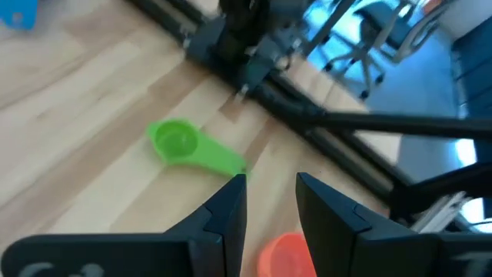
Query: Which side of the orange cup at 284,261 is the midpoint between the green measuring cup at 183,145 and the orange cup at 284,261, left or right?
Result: left
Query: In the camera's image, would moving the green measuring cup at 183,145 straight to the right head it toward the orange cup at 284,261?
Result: yes
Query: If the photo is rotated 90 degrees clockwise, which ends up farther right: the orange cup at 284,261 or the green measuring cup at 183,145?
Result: the green measuring cup
